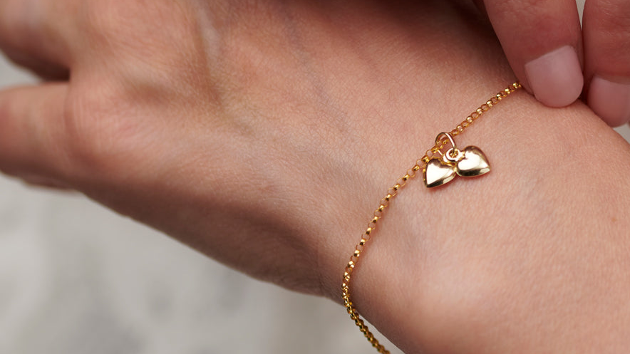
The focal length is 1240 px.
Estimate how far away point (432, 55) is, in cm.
22.8
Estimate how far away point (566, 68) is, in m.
0.217
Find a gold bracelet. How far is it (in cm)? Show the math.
Location: (433, 177)
Edge pixels: (359, 328), (513, 82)
Size in the image = sqrt((513 - 359)**2 + (328 - 82)**2) = 290 px
Physical size ~ 5.0 cm
Depth = focal length * physical size / size in the image = 1240 * 5.0 / 290 = 21.4 cm
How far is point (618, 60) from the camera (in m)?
0.216
